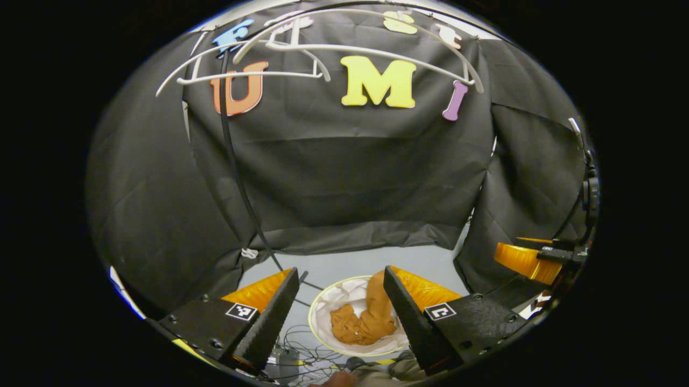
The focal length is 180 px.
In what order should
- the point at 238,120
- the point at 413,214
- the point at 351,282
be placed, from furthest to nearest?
the point at 413,214 > the point at 238,120 > the point at 351,282

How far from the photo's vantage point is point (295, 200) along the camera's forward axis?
83.0 centimetres

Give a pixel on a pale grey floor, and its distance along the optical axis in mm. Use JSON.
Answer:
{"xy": [344, 263], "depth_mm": 961}

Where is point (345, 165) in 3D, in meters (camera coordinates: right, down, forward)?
(0.004, -0.148, 0.722)

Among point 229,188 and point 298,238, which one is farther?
point 298,238

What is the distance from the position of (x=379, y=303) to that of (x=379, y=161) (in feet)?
2.036

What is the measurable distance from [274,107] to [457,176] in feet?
3.063

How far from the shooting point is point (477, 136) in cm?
60.6

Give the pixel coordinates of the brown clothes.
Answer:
(363, 320)

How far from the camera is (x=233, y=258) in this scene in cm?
84.9

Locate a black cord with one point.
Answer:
[237, 177]

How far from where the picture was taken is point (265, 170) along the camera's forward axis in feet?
2.347

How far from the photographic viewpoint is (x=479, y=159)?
0.665m

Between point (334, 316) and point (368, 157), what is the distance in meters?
0.704

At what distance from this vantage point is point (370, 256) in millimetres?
993

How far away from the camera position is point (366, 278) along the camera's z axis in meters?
0.444

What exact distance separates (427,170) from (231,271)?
132.8cm

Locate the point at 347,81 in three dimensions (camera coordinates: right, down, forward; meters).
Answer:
(0.012, -0.496, 0.518)

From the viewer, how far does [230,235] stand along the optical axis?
0.831 meters

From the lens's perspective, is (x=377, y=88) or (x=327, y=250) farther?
(x=327, y=250)

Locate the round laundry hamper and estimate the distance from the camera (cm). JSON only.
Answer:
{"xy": [323, 301], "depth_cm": 39.3}
